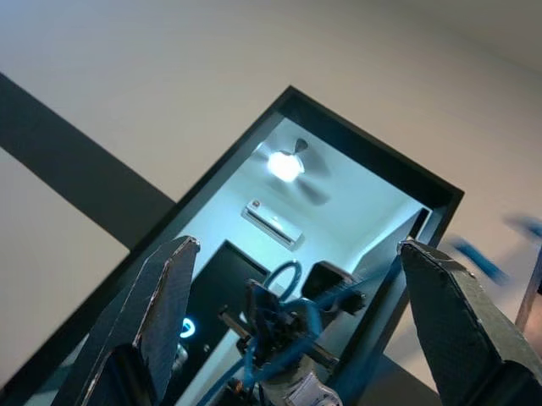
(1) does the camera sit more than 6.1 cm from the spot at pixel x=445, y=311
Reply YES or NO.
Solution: YES
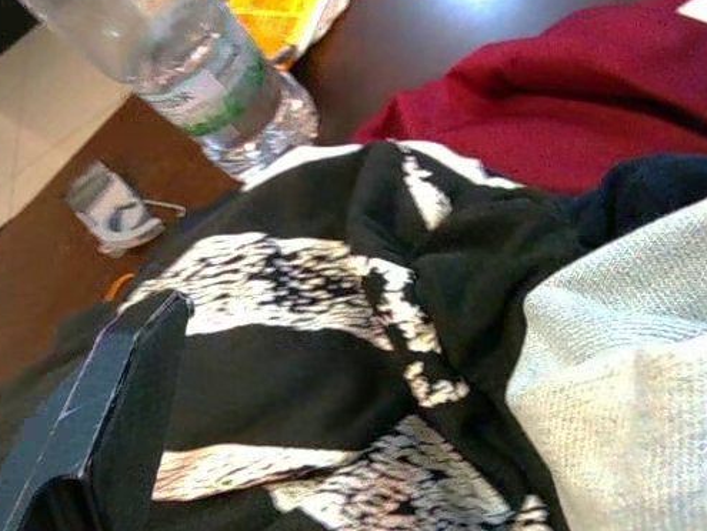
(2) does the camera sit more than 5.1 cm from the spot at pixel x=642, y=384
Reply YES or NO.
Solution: YES
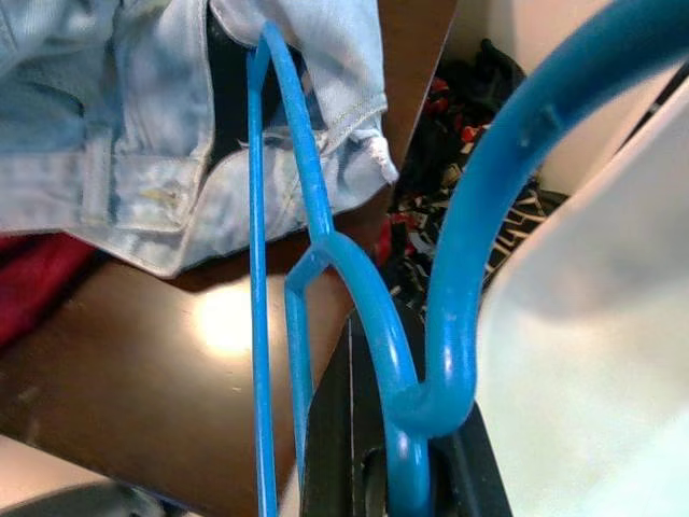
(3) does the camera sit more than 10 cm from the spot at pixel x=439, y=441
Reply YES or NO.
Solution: NO
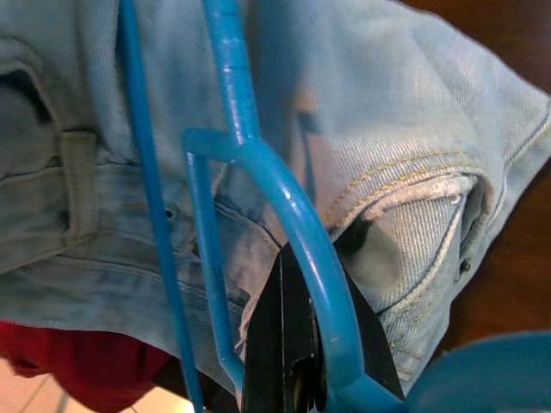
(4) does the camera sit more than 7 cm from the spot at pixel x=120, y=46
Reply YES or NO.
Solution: YES
